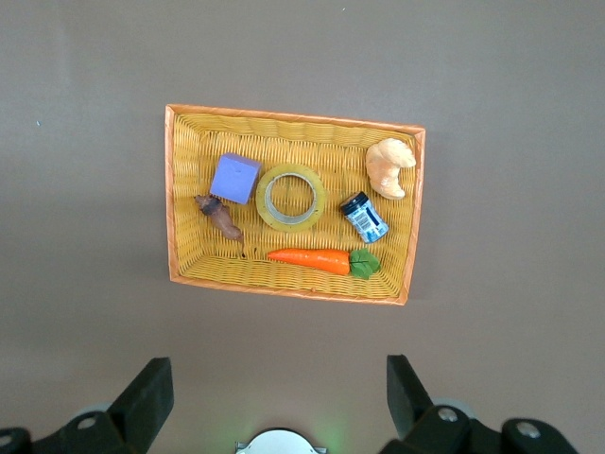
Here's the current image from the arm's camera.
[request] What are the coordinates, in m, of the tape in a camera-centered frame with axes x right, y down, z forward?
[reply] -0.032, -0.009, 0.599
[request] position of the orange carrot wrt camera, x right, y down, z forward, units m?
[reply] 0.048, 0.054, 0.617
